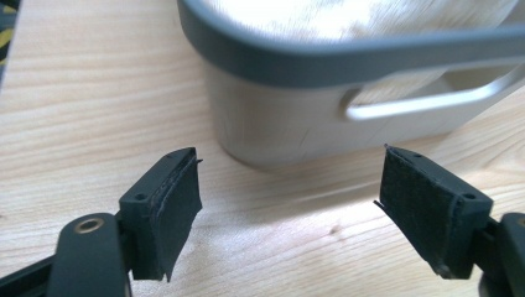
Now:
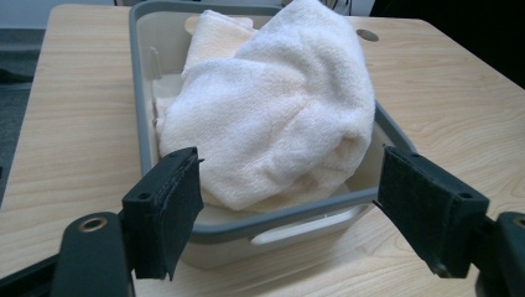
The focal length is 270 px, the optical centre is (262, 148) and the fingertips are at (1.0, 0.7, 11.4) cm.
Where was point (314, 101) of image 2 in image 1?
out of view
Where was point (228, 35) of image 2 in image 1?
out of view
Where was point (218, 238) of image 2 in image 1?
[304, 72]
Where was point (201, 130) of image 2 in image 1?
out of view
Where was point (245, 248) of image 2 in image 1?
[331, 127]
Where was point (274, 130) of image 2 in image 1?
out of view
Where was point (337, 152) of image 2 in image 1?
out of view
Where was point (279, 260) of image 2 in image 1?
[359, 165]
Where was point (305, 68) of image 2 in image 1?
out of view
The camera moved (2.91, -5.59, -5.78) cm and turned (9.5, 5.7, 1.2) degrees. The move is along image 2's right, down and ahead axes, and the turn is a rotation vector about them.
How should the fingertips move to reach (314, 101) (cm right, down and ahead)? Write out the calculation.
Same point in image 1: out of view, so can't triangulate
Depth by eye ≈ 20.5 cm
Right of the camera = (x − centre x) × depth ÷ focal length = (314 − 262) × 20.5 ÷ 270 = 3.9 cm
Down from the camera = (y − centre y) × depth ÷ focal length = (101 − 148) × 20.5 ÷ 270 = -3.6 cm
From the fingertips = (right, down, depth) − fingertips = (3.9, -3.6, 20.5) − (1.0, 0.7, 11.4) = (2.9, -4.3, 9.1) cm
Between the fingers? no
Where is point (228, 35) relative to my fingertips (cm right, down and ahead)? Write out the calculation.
Same point in image 1: out of view, so can't triangulate
Depth by eye ≈ 30.1 cm
Right of the camera ≈ -3.8 cm
Down from the camera ≈ -12.8 cm
From the fingertips = (right, down, depth) − fingertips = (-3.8, -12.8, 30.1) − (1.0, 0.7, 11.4) = (-4.8, -13.5, 18.7) cm
Between the fingers? no
